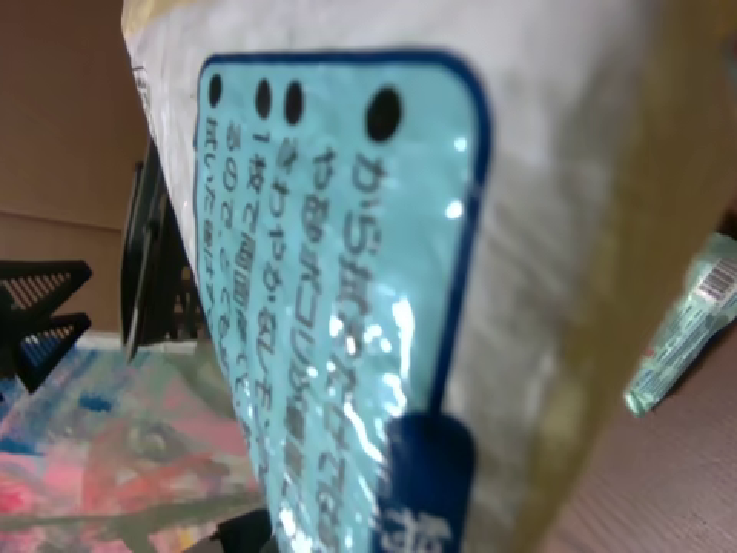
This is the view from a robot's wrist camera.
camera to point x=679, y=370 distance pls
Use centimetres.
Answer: 30.2 cm
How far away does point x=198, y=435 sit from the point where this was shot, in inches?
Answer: 43.3 in
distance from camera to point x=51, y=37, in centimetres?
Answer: 72.0 cm
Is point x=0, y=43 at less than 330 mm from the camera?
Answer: nope
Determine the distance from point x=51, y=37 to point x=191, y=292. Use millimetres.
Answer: 509 mm
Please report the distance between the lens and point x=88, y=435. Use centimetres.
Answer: 100.2 cm
